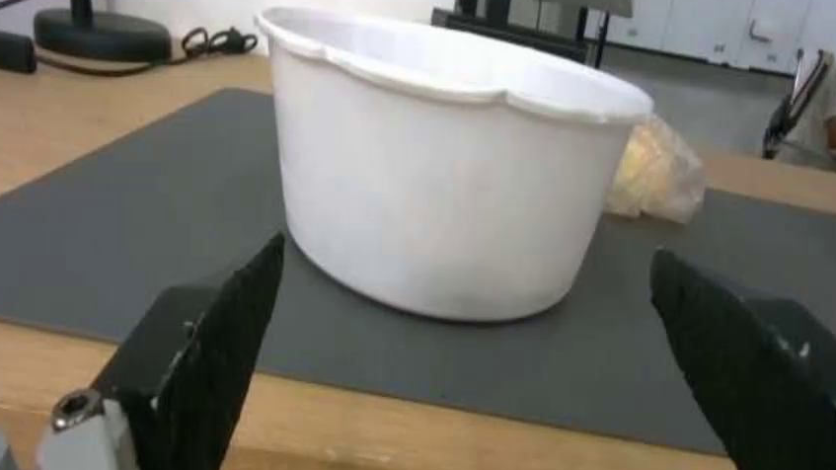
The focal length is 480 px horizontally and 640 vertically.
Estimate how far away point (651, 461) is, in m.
0.210
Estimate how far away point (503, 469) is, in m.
0.197
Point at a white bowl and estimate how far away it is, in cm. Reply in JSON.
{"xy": [450, 157], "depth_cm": 20.7}
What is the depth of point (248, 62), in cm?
69.3
